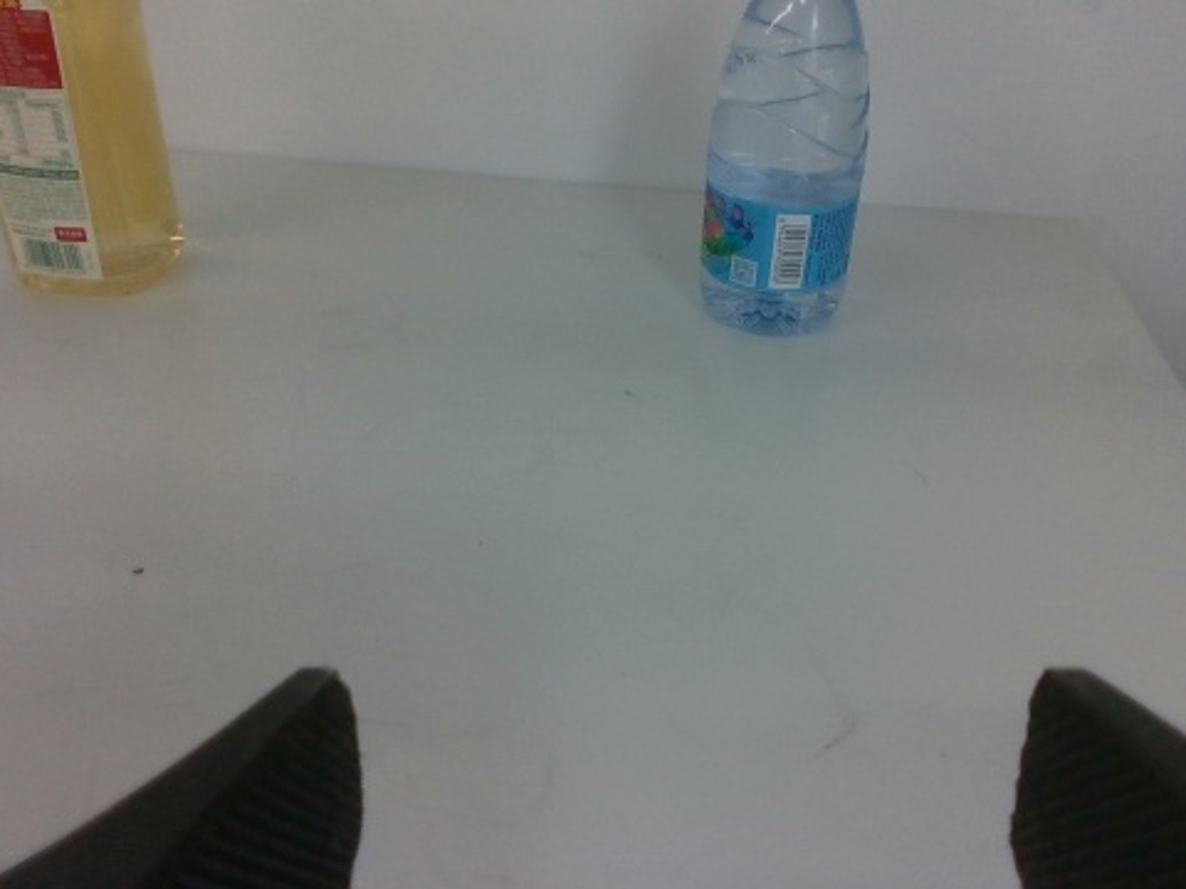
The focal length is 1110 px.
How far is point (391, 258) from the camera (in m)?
0.529
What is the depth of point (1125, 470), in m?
0.411
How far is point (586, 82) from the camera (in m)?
0.593
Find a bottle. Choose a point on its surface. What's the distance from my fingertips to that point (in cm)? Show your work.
Where the fingertips would meet: pixel (690, 751), depth ~ 11.9 cm
Bottle: pixel (789, 139), depth ~ 44.0 cm
Ahead = object depth - fingertip depth = 44.0 - 11.9 = 32.1 cm
Right of the fingertips ~ 5.9 cm
Down from the fingertips ~ -15.4 cm
Total distance = sqrt(ahead**2 + right**2 + down**2) = sqrt(32.1**2 + 5.9**2 + (-15.4)**2) = 36.1 cm
